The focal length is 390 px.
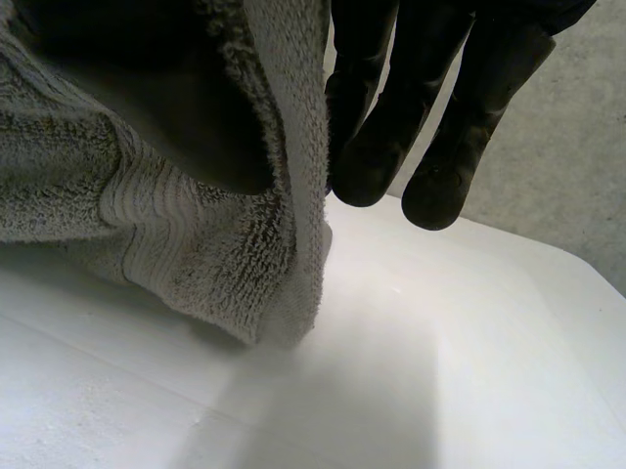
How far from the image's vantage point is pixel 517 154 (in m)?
0.596

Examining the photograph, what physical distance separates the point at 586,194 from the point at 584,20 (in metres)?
0.247

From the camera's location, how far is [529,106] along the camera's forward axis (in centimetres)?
57.1

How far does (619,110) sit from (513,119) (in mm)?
137

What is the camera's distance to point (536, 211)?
0.613 m

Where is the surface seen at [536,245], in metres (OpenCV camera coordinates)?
(0.347, 0.022, 0.585)

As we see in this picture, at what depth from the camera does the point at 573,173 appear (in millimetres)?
583

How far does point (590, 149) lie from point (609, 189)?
68mm

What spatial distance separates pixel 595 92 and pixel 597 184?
135 millimetres

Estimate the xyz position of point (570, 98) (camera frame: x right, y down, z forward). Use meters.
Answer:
(0.379, -0.194, 0.554)

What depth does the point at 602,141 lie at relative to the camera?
56.0 centimetres

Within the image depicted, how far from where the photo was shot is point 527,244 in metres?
0.578

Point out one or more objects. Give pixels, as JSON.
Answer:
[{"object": "towel", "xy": [196, 215]}]

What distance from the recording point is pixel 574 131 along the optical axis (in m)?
0.566

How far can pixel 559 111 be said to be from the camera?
0.563m
